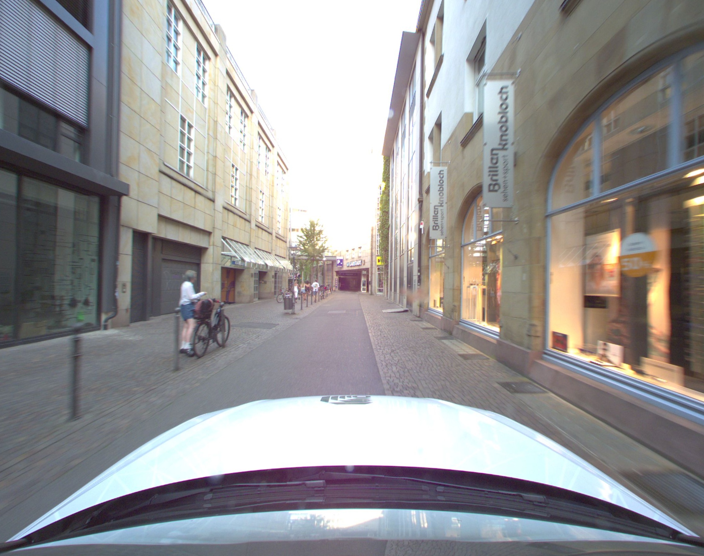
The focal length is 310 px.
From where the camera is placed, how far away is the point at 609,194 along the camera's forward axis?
365cm

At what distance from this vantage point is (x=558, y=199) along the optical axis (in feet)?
16.1

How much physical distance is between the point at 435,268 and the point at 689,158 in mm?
9960

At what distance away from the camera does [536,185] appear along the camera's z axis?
16.0 feet

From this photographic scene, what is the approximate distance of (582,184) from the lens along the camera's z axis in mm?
6129

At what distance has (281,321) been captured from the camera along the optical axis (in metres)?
12.0

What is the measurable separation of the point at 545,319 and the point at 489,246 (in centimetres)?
308

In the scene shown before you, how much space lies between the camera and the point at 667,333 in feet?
11.6

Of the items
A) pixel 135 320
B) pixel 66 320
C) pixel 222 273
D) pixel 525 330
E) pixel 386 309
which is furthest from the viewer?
pixel 222 273

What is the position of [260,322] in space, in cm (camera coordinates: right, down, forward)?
(-349, 167, 1147)

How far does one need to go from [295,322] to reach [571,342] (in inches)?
353

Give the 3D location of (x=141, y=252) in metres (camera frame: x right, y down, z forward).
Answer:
(-7.45, -0.88, 10.56)

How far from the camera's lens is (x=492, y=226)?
6.80 metres

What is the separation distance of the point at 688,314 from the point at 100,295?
11608 millimetres

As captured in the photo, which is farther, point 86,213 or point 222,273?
point 222,273

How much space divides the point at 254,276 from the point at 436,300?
13.6 meters

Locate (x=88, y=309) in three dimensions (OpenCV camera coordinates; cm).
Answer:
(-751, 88, 848)

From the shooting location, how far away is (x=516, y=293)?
5264 millimetres

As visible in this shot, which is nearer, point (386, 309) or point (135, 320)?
point (135, 320)

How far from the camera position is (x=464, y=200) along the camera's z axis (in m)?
8.06

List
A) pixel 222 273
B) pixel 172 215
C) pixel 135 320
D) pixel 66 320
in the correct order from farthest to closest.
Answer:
pixel 222 273
pixel 172 215
pixel 135 320
pixel 66 320

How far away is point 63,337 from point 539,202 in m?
10.6

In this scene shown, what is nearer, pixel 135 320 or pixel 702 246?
pixel 702 246
